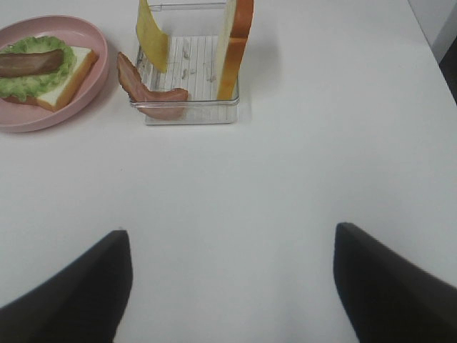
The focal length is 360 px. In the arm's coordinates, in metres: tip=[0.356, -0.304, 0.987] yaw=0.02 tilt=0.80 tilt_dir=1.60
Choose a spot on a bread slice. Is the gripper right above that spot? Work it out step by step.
Bread slice: at (233, 33)
Spot straight below the gripper: (224, 300)
Offset right in the image: about 0.009 m
Offset up in the image: about 0.267 m
Image right, in the arm's axes = (cos(yaw), sin(yaw)) = (cos(0.02), sin(0.02)) = (1.000, 0.020)
Image up, in the arm's axes = (-sin(yaw), cos(yaw)) = (-0.020, 1.000)
Move = offset right * image right + offset up * image up = 0.009 * (1.000, 0.020) + 0.267 * (-0.020, 1.000) = (0.004, 0.267) m
New position = tip + move = (0.356, -0.304) + (0.004, 0.267) = (0.360, -0.037) m
Distance to move = sqrt(0.004^2 + 0.267^2) = 0.267 m
Lined up (within 0.02 m)? 0.267 >= 0.02, so no
